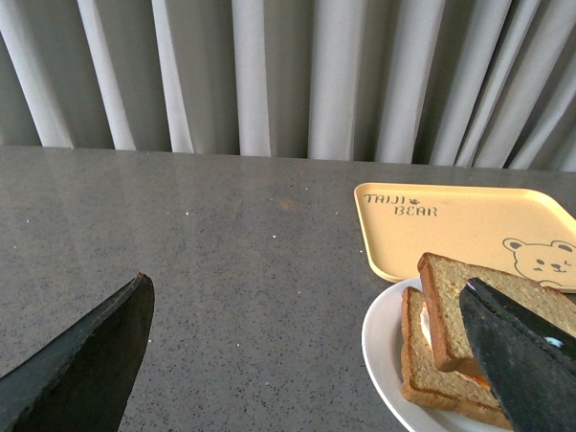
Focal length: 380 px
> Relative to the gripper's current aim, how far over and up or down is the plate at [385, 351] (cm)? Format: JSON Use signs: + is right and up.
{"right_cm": 9.4, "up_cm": -20.9}
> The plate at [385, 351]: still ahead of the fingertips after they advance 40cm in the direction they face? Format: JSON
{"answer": false}
